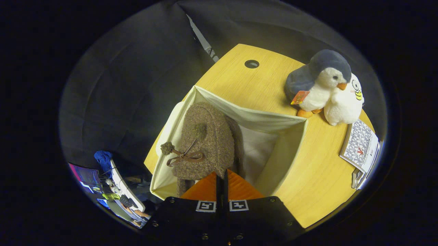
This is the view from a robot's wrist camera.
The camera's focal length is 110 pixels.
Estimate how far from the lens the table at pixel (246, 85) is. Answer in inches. 14.1 inches.
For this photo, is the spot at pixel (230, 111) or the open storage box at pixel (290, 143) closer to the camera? The open storage box at pixel (290, 143).
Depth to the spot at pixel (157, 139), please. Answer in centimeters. It's about 41.5 centimeters away.
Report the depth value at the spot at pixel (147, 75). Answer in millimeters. The camera is 489 millimeters from the spot at pixel (147, 75).
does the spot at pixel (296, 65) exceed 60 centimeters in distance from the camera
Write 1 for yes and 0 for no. 0
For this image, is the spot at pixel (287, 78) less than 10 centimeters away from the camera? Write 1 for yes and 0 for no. 0
